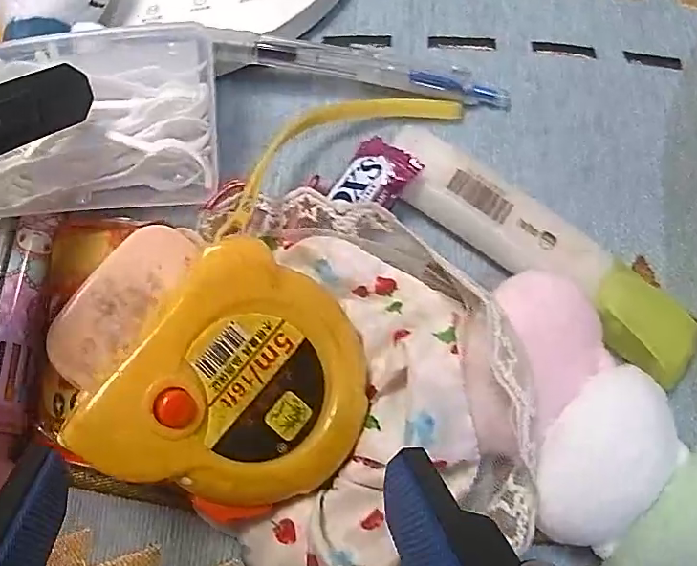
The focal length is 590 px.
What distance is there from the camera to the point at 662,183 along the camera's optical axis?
0.188 meters

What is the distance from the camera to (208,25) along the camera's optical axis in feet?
0.664

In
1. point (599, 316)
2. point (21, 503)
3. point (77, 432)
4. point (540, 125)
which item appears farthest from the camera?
point (540, 125)

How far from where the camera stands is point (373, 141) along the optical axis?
0.600ft

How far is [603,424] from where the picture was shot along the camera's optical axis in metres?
0.139

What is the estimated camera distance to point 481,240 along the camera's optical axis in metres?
0.180

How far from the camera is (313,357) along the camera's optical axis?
14.9 cm

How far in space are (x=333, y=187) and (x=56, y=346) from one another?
0.317 feet

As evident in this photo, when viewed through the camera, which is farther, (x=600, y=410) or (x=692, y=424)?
(x=692, y=424)

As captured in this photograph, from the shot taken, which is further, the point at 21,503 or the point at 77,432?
the point at 77,432

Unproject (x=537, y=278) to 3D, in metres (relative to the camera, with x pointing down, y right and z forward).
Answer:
(-0.001, 0.053, 0.160)

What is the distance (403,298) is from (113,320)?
0.082m

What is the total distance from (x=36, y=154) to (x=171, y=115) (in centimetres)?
4.4

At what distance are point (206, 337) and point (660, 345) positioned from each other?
0.433ft

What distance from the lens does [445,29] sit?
0.693 feet

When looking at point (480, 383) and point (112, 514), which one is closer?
point (480, 383)

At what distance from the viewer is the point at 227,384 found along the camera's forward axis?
0.456 feet

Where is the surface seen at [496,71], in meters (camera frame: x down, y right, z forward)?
(-0.077, 0.057, 0.204)

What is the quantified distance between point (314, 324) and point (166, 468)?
52mm

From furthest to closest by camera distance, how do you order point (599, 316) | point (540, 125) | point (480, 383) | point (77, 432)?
point (540, 125) → point (599, 316) → point (480, 383) → point (77, 432)

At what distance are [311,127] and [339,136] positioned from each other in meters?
0.011

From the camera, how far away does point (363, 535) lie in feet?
0.467

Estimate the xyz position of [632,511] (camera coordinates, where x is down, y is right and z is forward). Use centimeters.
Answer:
(5.8, 7.8, 13.6)
